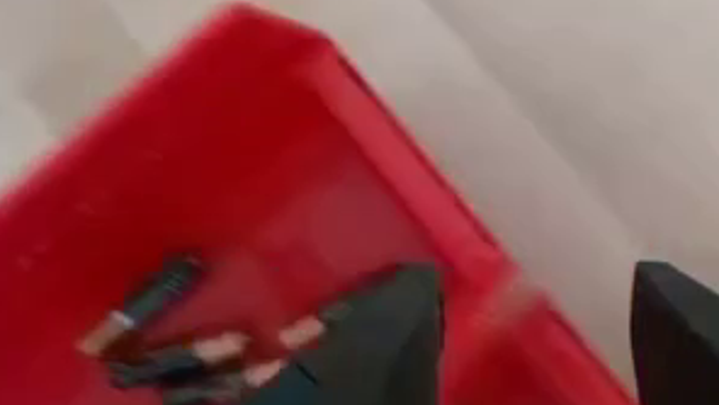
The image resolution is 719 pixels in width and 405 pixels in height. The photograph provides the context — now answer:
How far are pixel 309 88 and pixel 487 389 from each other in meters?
0.121

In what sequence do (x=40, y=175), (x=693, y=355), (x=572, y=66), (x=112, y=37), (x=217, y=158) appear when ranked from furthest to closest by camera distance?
(x=112, y=37), (x=572, y=66), (x=217, y=158), (x=40, y=175), (x=693, y=355)

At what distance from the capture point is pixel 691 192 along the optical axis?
27.8cm

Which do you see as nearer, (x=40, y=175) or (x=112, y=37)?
(x=40, y=175)

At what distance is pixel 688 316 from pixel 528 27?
0.227 meters

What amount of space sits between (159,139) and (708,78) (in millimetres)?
194

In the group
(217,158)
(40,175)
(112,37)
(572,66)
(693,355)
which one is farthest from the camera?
(112,37)

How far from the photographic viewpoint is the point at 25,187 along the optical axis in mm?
210

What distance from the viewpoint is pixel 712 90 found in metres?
0.280

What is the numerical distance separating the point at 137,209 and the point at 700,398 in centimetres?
20.9

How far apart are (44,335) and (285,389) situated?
0.255m

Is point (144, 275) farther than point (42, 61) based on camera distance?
No

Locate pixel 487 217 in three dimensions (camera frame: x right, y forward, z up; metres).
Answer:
(0.048, 0.291, -0.005)

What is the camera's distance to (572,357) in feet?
0.767

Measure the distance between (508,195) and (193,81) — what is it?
0.416 ft

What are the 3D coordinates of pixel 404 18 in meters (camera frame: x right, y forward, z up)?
(0.018, 0.302, 0.071)

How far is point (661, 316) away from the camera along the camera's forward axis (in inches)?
3.52

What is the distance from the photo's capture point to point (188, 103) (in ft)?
0.735

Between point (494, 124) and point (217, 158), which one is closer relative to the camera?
point (217, 158)

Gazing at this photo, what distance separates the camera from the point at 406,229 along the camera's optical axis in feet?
0.960

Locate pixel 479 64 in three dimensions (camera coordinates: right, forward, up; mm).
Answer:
(46, 295, 53)

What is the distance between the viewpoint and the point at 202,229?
0.303 m

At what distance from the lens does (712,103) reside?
0.279m
